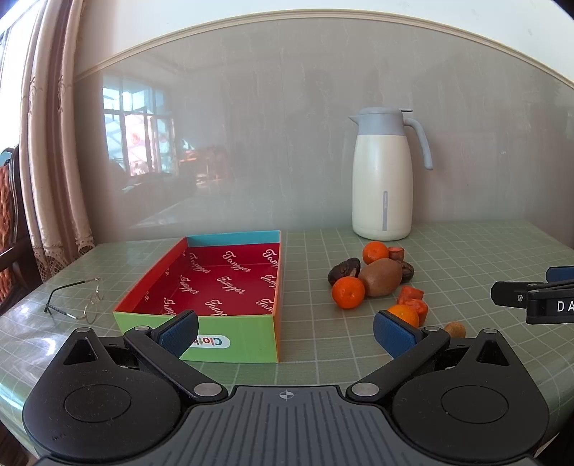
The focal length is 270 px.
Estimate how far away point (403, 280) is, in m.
0.34
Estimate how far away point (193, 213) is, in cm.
63.3
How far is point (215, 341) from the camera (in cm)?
21.9
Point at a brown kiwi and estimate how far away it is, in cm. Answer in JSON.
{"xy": [381, 277], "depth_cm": 30.6}
